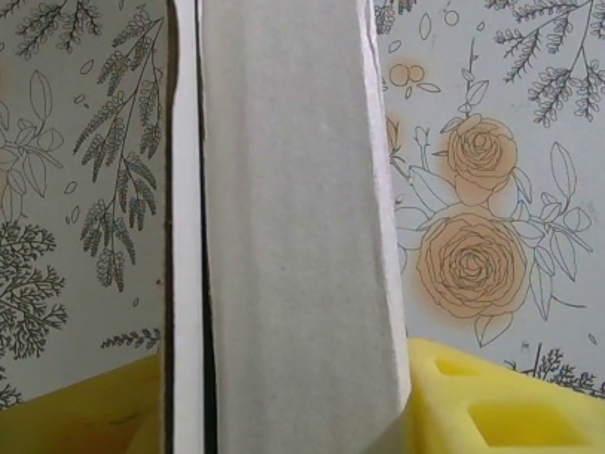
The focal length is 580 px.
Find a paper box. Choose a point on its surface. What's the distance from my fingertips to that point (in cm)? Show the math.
Where the fingertips would meet: pixel (306, 370), depth ≈ 9.4 cm
Paper box: pixel (281, 97), depth ≈ 7.7 cm
Ahead = object depth - fingertip depth = 7.7 - 9.4 = -1.7 cm
Right of the fingertips ≈ -0.4 cm
Down from the fingertips ≈ -4.2 cm
Distance = √(ahead² + right² + down²) = √((-1.7)² + (-0.4)² + (-4.2)²) = 4.5 cm
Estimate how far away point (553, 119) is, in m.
0.218
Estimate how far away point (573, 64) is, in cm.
22.3
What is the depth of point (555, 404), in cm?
6.9
